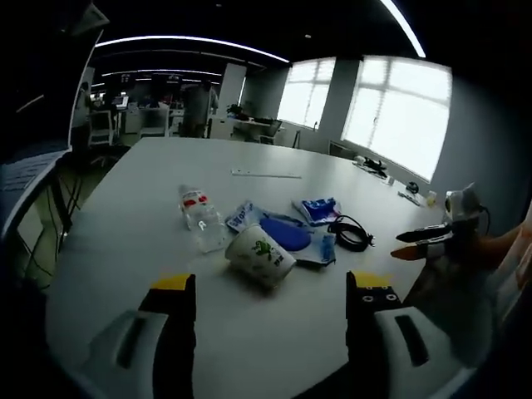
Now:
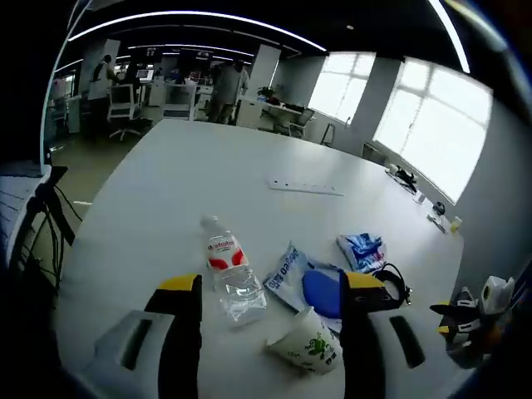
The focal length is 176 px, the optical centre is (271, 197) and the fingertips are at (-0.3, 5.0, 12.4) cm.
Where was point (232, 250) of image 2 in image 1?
[199, 195]
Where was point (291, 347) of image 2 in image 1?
[240, 249]
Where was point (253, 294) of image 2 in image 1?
[216, 228]
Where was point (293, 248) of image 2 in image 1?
[249, 202]
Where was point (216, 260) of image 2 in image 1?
[187, 201]
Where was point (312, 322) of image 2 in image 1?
[258, 230]
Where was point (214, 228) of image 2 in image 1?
[187, 189]
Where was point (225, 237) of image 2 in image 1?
[194, 190]
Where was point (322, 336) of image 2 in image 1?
[268, 241]
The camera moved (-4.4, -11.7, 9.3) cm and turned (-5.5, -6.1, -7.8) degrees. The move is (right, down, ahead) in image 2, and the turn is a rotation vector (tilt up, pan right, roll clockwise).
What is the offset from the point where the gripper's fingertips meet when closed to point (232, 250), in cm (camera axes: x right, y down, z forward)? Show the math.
Same point in image 1: (199, 195)
Lens distortion: small
Corrected for the turn = (199, 195) rotated by (5.5, 6.1, 7.8) degrees = (222, 170)
Parallax in y = 170 - 250 = -80 px
Pixels from centre = 170 - 197 = -27 px
Depth = (focal length · move down - pixels from centre · move ahead) / parallax = (176 · (-11.7) - (-27) · 9.3) / (-80) = (-2059.2 - (-251.1)) / (-80) = -1808.1 / (-80) = 22.6 cm
Right of the camera ≈ -5.3 cm
Down from the camera ≈ 7.2 cm
Offset = (right, down, depth) - fingertips = (-5.3, 7.2, 22.6) - (-0.3, 5.0, 12.4) = (-5.0, 2.2, 10.2) cm
If I closed now, would that point be between the fingertips? no
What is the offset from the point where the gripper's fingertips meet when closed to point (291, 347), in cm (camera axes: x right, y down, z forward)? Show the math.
Same point in image 1: (240, 249)
Lens distortion: too large to triangulate
Estimated depth ≈ 13.5 cm
Right of the camera ≈ 2.1 cm
Down from the camera ≈ 16.0 cm
Offset = (right, down, depth) - fingertips = (2.1, 16.0, 13.5) - (-0.3, 5.0, 12.4) = (2.4, 11.0, 1.1) cm
If I closed now, would that point be between the fingertips? no
